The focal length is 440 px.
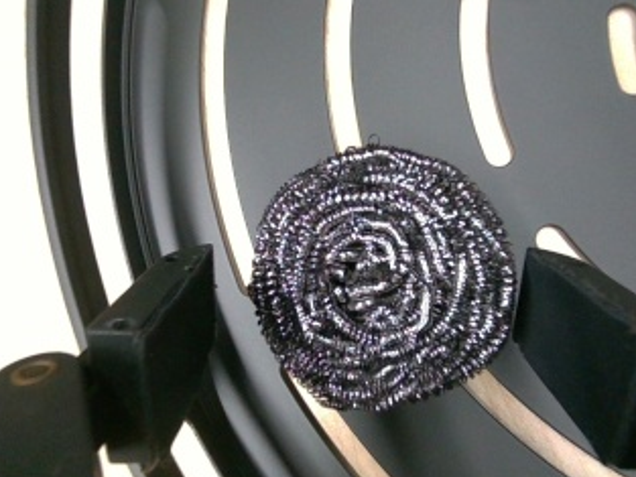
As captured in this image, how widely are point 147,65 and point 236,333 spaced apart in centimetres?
9.0

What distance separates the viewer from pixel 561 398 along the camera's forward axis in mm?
79

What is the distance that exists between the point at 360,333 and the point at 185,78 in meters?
0.100

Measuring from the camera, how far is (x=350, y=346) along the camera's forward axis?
0.093 meters

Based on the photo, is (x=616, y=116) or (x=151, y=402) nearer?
(x=151, y=402)

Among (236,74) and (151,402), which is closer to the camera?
(151,402)

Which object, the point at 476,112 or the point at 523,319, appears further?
the point at 476,112

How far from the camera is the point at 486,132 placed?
0.124 meters

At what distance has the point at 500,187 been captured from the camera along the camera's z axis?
12.2 cm

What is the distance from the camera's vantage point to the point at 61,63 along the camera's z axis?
0.487 ft

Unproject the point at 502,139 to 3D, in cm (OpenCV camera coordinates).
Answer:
(5.2, -2.8, 12.3)

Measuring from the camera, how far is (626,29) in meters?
0.119

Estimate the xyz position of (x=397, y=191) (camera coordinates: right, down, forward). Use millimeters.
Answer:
(17, -10, 93)

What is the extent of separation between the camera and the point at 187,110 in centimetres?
13.9

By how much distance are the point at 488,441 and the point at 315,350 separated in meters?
0.060

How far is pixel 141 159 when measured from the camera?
5.47 inches

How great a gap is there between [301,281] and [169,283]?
0.027 metres

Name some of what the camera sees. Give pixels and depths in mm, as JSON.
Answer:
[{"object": "round steel-wool scrubber", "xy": [383, 275], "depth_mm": 91}]
